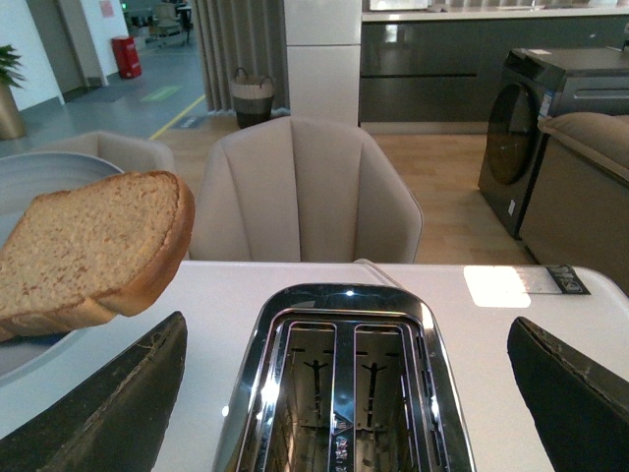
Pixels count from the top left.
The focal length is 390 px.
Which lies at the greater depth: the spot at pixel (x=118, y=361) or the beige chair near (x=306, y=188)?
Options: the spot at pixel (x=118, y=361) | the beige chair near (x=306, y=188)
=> the beige chair near (x=306, y=188)
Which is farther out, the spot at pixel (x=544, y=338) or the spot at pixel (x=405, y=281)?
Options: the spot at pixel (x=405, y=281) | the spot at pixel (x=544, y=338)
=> the spot at pixel (x=405, y=281)
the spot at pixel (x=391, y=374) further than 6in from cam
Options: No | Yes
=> Yes
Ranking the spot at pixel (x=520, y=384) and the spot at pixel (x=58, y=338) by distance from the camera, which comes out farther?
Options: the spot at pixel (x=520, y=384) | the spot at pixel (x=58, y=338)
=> the spot at pixel (x=58, y=338)
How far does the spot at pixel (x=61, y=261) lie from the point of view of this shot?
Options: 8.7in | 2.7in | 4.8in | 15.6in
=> 8.7in
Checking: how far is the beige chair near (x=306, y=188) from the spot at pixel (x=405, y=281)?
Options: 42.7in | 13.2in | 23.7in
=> 13.2in
